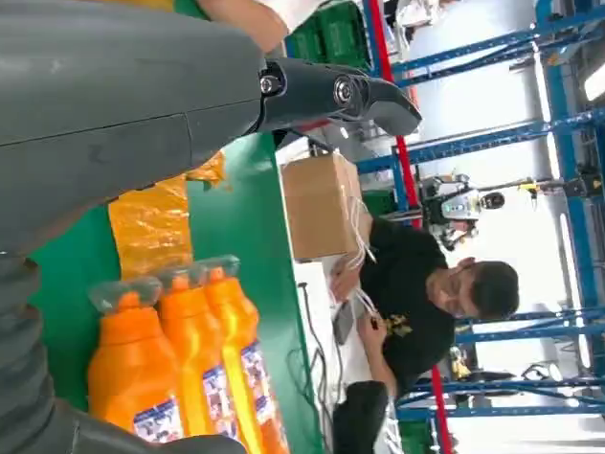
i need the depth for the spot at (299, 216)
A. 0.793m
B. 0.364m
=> A.
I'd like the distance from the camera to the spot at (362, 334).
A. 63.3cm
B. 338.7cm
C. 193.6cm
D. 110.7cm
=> D.
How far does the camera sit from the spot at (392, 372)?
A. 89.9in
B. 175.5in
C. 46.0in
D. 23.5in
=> C.
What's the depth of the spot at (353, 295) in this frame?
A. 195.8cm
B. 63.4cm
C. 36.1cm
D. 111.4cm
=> D.
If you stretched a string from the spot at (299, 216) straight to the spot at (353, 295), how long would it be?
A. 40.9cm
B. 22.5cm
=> A.
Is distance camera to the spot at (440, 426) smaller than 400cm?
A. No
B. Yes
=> B.
